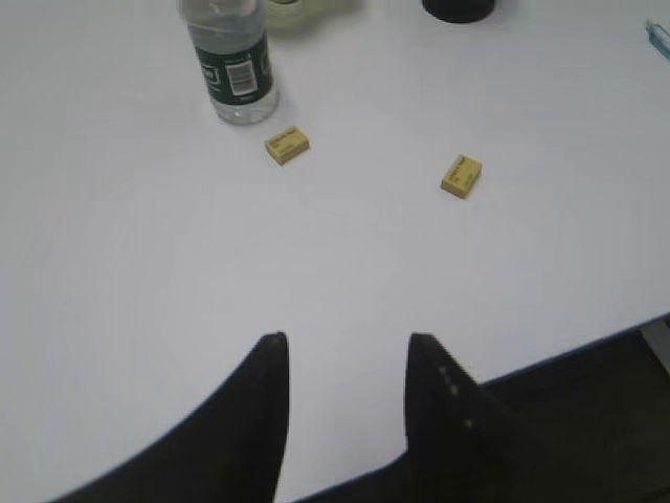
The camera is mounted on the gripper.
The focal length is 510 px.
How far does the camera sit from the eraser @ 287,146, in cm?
43.0 centimetres

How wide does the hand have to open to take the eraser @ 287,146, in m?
0.022 metres

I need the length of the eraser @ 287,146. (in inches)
1.3 inches

